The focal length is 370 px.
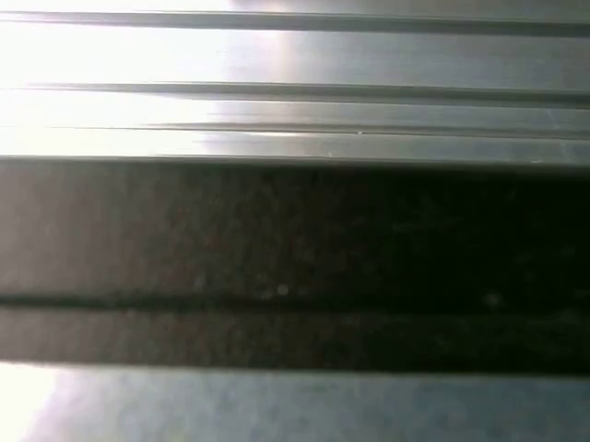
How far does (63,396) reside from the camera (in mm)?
164

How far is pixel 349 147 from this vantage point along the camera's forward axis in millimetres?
196

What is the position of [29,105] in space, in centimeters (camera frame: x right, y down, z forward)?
(-14.4, -6.5, 19.7)

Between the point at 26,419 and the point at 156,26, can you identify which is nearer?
the point at 26,419

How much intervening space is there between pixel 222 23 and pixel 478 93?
0.472 ft

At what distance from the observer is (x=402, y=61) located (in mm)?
197

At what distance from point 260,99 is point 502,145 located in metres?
0.13

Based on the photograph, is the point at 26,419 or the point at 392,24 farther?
the point at 392,24

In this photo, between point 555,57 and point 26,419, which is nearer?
point 26,419

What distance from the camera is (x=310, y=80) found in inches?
7.74

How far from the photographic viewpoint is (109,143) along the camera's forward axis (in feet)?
0.64

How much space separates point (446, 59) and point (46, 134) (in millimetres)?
220

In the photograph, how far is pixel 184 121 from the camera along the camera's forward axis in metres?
0.20

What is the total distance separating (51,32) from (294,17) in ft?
0.44

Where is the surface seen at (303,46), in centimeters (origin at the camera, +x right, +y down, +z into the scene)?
(0.6, -9.7, 19.7)

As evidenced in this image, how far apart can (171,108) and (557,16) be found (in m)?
0.21

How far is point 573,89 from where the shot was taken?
196mm

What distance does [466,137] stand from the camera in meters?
0.20

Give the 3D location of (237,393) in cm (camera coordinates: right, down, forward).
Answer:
(-2.5, 7.4, 16.0)

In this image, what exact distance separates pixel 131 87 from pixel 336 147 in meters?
0.12

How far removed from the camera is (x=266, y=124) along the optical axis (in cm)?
19.7
